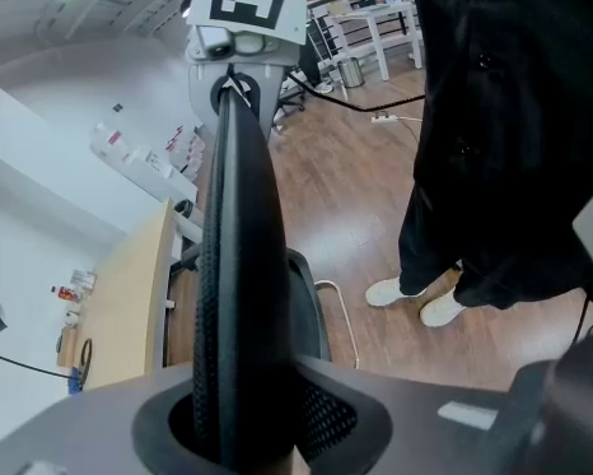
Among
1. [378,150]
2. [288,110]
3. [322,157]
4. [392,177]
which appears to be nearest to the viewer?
[392,177]

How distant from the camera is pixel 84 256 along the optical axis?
0.859 meters

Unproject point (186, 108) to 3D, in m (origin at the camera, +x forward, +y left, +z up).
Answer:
(3.637, 2.419, 3.136)

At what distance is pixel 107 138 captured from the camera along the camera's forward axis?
1165 mm

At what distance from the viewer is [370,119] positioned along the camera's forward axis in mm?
1562

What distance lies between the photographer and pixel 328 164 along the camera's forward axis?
58.33 inches

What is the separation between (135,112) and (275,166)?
7.842 ft

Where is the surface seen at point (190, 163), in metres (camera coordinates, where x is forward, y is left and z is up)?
(2.428, 1.485, 1.113)

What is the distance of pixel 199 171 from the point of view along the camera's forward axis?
2.521m

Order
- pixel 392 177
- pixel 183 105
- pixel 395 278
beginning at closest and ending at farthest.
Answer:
pixel 395 278 → pixel 392 177 → pixel 183 105

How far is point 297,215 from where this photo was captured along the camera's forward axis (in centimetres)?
136.4

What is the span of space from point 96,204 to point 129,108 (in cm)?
207.6

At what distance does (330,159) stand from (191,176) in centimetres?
197.3

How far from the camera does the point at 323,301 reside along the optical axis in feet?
3.336

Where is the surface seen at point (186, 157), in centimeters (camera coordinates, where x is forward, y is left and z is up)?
(238.4, 152.7, 120.4)

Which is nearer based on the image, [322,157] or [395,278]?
[395,278]

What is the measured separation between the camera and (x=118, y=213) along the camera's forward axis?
42.15 inches

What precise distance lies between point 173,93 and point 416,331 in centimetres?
554.9

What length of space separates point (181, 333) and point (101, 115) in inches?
102.92

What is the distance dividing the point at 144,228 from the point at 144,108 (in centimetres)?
306.7

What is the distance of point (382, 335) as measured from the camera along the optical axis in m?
0.826

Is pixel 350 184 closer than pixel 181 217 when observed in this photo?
No

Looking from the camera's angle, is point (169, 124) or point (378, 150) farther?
point (169, 124)
